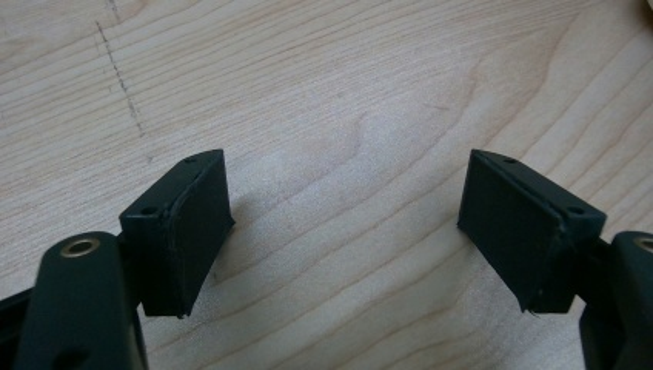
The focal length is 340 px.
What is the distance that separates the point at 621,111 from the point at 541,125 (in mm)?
33

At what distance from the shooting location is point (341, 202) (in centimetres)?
10.7

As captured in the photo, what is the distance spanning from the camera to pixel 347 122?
4.70 inches

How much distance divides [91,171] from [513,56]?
0.531ft

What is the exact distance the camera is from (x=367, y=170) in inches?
4.40

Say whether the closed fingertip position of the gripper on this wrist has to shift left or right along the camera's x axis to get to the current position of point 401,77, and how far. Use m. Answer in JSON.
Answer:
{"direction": "right", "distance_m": 0.024}

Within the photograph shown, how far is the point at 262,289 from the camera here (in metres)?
0.096

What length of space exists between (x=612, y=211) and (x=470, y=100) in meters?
0.059

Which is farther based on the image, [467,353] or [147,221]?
[467,353]

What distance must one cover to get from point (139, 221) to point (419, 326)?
75mm

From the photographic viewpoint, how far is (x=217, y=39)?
134mm

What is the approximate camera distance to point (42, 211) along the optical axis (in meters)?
0.103

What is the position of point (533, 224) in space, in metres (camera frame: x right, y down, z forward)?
(0.042, 0.008, 0.067)

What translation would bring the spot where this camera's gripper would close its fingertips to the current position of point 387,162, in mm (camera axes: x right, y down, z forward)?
(16, -3, 5)

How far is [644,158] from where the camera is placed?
0.382ft

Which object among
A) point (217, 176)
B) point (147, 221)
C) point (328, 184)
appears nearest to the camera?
point (147, 221)

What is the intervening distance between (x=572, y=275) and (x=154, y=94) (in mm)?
135

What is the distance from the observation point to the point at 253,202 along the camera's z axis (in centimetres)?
10.6

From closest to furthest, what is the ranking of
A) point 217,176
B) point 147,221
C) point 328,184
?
point 147,221 → point 217,176 → point 328,184

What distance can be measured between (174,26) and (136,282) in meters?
0.111

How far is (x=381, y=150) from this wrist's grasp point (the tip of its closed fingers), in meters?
0.017

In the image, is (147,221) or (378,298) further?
(378,298)

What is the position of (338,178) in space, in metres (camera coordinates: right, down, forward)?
(0.004, -0.002, 0.110)

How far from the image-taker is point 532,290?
0.223 ft

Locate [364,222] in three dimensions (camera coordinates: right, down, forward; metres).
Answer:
(0.012, 0.012, 0.104)

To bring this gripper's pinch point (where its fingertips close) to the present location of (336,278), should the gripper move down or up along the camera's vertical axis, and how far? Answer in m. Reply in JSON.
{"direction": "down", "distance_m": 0.032}

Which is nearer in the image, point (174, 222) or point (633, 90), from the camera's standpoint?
point (174, 222)
